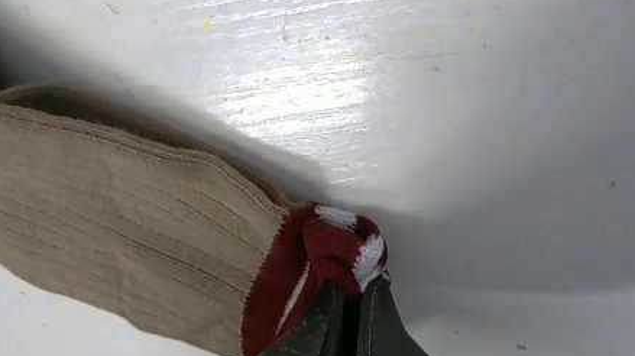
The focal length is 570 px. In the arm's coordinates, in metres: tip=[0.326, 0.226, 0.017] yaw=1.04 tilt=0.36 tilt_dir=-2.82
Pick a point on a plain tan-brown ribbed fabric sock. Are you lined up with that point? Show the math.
Plain tan-brown ribbed fabric sock: at (103, 206)
Where the gripper would land: (365, 274)
Offset right in the picture ~ -0.079 m
Offset up in the picture ~ 0.010 m
Picture right, in the arm's axes = (cos(yaw), sin(yaw)) = (cos(1.04), sin(1.04)) = (0.506, 0.862)
Picture up, in the arm's axes = (-sin(yaw), cos(yaw)) = (-0.862, 0.506)
Move = offset right * picture right + offset up * picture up = -0.079 * (0.506, 0.862) + 0.010 * (-0.862, 0.506) = (-0.049, -0.063) m
New position = tip + move = (0.326, 0.226) + (-0.049, -0.063) = (0.277, 0.163) m
Distance to move = sqrt((-0.049)**2 + (-0.063)**2) = 0.080 m
Lined up (within 0.02 m)? 0.080 >= 0.02, so no
